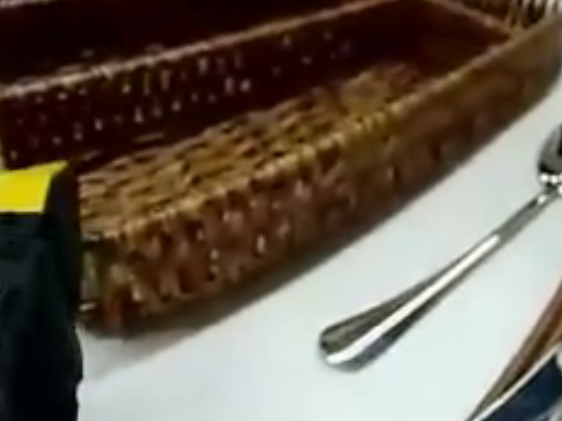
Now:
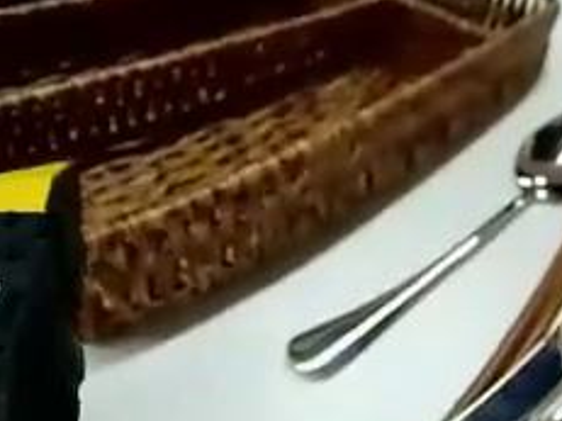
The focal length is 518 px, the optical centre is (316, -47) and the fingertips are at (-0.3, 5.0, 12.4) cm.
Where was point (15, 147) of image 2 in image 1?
[40, 136]
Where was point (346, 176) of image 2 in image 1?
[375, 168]
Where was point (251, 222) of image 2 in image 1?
[283, 213]
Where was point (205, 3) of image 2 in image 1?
out of view
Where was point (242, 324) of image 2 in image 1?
[273, 315]
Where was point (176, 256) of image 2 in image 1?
[208, 247]
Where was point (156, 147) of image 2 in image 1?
[181, 138]
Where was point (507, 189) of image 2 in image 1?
[531, 184]
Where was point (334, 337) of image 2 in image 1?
[365, 328]
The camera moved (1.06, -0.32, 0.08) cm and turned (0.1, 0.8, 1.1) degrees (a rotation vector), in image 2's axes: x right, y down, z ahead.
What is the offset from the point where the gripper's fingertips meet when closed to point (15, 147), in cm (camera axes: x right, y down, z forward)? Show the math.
Match in image 1: (40, 136)
Lens distortion: too large to triangulate
Depth ≈ 17.7 cm
Right of the camera ≈ -12.4 cm
Down from the camera ≈ 8.0 cm
Offset = (right, down, depth) − fingertips = (-12.4, 8.0, 17.7) − (-0.3, 5.0, 12.4) = (-12.1, 3.0, 5.3) cm
If I closed now, would that point be between the fingertips? no
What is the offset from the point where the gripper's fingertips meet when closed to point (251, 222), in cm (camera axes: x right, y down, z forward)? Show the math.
Match in image 1: (283, 213)
Lens distortion: too large to triangulate
Depth ≈ 15.5 cm
Right of the camera ≈ -2.1 cm
Down from the camera ≈ 9.0 cm
Offset = (right, down, depth) − fingertips = (-2.1, 9.0, 15.5) − (-0.3, 5.0, 12.4) = (-1.8, 4.0, 3.1) cm
If I closed now, would that point be between the fingertips? no
